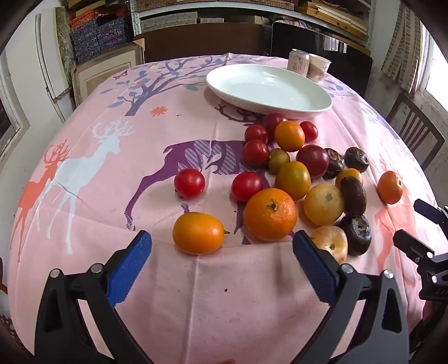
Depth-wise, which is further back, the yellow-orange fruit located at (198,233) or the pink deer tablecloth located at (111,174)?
The farther one is the pink deer tablecloth.
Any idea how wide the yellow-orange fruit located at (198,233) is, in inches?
Roughly 1.6 in.
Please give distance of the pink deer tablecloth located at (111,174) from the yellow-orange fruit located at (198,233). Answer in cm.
They're about 15.0 cm apart.
